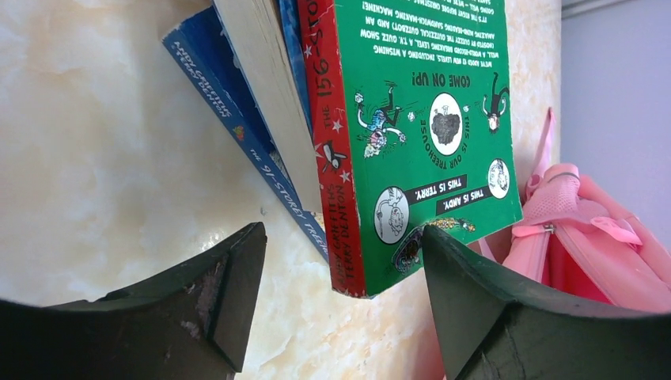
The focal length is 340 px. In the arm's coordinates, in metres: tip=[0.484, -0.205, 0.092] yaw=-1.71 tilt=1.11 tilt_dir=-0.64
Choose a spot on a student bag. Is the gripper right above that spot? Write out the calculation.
Student bag: at (586, 238)
Where the gripper would land: (341, 234)
Offset right in the image ~ 0.314 m
Offset up in the image ~ -0.022 m
Image right, in the arm's axes = (cos(yaw), sin(yaw)) = (cos(-1.71), sin(-1.71)) = (-0.139, -0.990)
Image up, in the arm's axes = (-sin(yaw), cos(yaw)) = (0.990, -0.139)
Move = offset right * image right + offset up * image up = 0.314 * (-0.139, -0.990) + (-0.022) * (0.990, -0.139) = (-0.065, -0.308) m
Goal = tip + move = (0.484, -0.205) + (-0.065, -0.308) = (0.419, -0.513) m
Length of the move = sqrt((-0.065)**2 + (-0.308)**2) = 0.315 m
Lined up (within 0.02 m)? 0.315 >= 0.02, so no
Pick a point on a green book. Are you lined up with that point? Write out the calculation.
Green book: at (419, 119)
Where the gripper would land: (341, 234)
Offset right in the image ~ 0.019 m
Offset up in the image ~ 0.049 m
Image right, in the arm's axes = (cos(yaw), sin(yaw)) = (cos(-1.71), sin(-1.71)) = (-0.139, -0.990)
Image up, in the arm's axes = (-sin(yaw), cos(yaw)) = (0.990, -0.139)
Move = offset right * image right + offset up * image up = 0.019 * (-0.139, -0.990) + 0.049 * (0.990, -0.139) = (0.046, -0.026) m
Goal = tip + move = (0.484, -0.205) + (0.046, -0.026) = (0.530, -0.231) m
Length of the move = sqrt(0.046**2 + (-0.026)**2) = 0.053 m
Lined up (within 0.02 m)? 0.053 >= 0.02, so no
